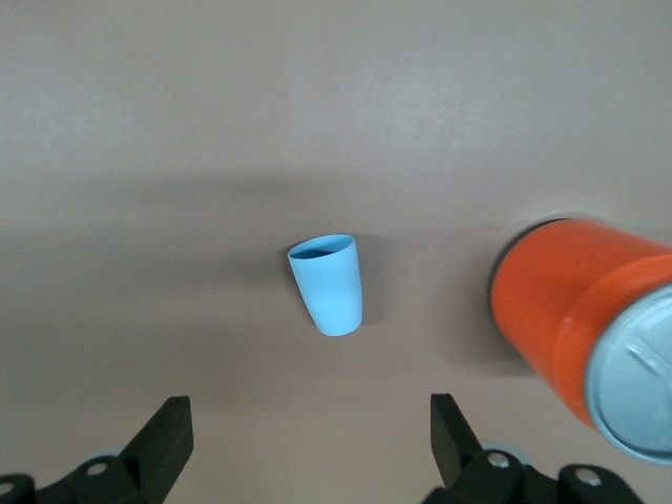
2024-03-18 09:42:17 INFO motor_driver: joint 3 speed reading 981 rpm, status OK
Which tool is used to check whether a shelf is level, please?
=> A spirit level
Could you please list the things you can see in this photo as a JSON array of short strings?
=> ["blue cup", "orange container with a pale blue-grey lid", "two black gripper fingers"]
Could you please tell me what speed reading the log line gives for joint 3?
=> The log line gives a speed reading of 981 rpm for joint 3.
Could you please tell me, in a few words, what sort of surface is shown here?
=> A plain, smooth, greyish-beige surface
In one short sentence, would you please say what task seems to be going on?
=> The gripper seems to be positioned to pick up the small blue cup.
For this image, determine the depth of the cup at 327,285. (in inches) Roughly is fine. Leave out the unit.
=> 18
